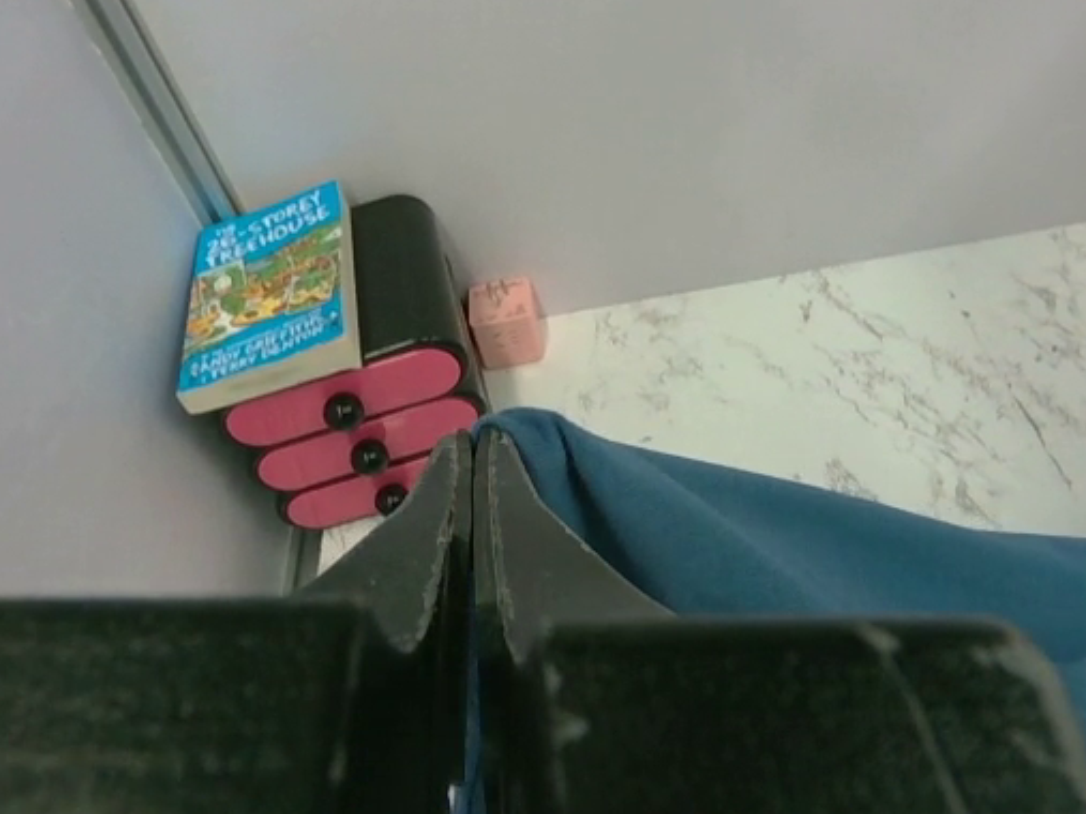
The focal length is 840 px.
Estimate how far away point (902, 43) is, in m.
0.651
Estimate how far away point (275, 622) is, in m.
0.034
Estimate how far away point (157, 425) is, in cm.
59.8
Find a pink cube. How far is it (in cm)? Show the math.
Pixel: (502, 309)
Edges: (498, 282), (516, 365)
Span in pixels = sqrt((516 - 498)**2 + (365 - 282)**2) = 85 px
Real span ~ 8.2 cm
Distance from the camera = focal length * real span / span in pixels = 840 * 8.2 / 85 = 81.0 cm
